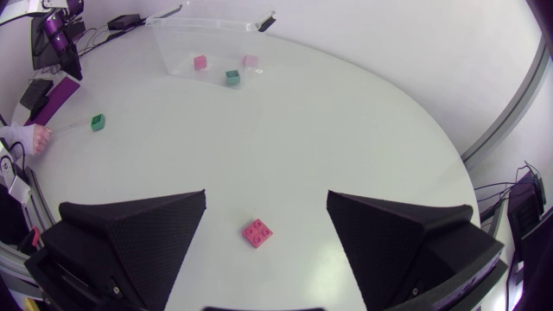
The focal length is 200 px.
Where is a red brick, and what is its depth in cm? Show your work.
Pixel: (257, 232)
Endpoints: (248, 224), (264, 241)
Size in the image = sqrt((264 - 248)^2 + (241 - 224)^2) = 23 px
Physical size ≈ 3.2 cm
Distance from the camera = focal length * physical size / size in the image = 200 * 3.2 / 23 = 27.8 cm
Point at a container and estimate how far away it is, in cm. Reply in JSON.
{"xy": [207, 31], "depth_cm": 33.4}
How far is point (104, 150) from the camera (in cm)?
31.4
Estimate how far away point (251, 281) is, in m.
0.23
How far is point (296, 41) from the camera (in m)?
0.67
